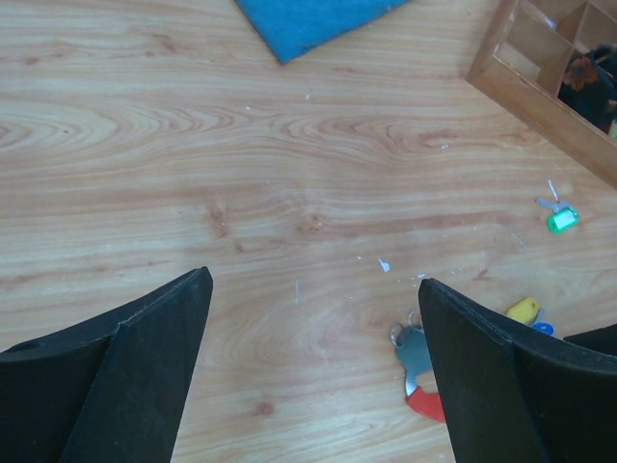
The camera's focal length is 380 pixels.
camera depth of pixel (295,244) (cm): 36
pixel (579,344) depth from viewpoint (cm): 30
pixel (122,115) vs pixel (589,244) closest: pixel (122,115)
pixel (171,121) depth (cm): 35
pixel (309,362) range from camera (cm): 34
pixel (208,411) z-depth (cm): 31
